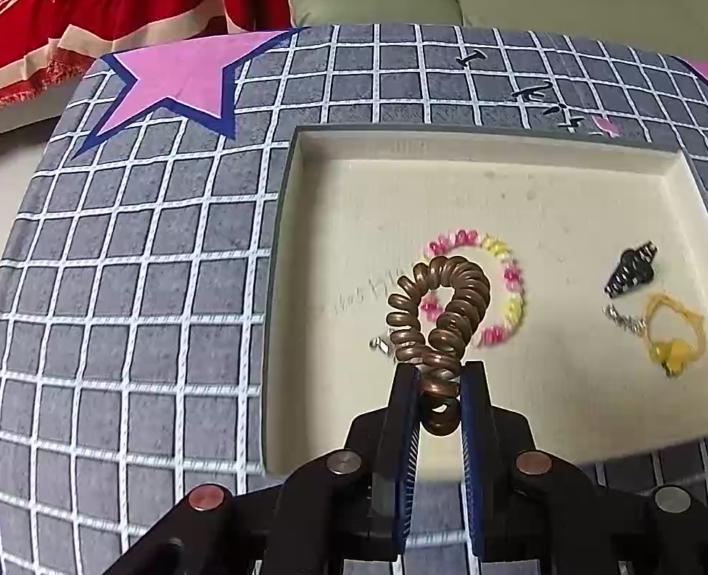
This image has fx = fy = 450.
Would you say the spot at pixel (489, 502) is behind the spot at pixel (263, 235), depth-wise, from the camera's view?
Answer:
no
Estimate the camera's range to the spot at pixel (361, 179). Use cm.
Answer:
29.3 cm
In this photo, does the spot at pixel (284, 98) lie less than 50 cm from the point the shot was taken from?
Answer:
yes
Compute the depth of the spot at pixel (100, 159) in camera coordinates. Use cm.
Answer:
32.1 cm
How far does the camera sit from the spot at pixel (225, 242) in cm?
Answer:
28.2 cm
